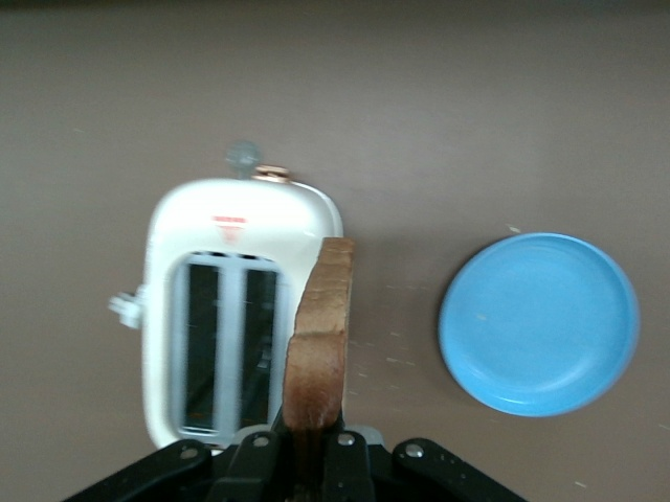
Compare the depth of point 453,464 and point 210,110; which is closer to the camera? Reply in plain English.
Of point 453,464 and point 210,110, the shallower in depth is point 453,464.
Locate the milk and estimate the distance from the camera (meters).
I don't see the milk anywhere in the frame.
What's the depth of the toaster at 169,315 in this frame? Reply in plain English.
Relative to the camera, the toaster at 169,315 sits at a depth of 0.285 metres.
